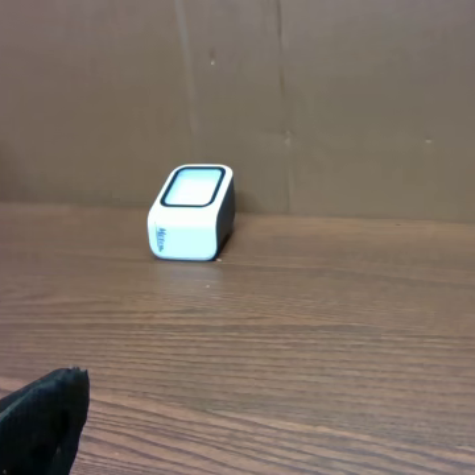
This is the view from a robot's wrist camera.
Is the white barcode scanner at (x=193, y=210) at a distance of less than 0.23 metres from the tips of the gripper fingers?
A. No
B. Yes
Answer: A
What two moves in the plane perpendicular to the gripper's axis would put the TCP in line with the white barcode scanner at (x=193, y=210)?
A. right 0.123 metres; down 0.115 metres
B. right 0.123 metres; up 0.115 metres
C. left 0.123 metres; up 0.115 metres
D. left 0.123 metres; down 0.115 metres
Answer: D
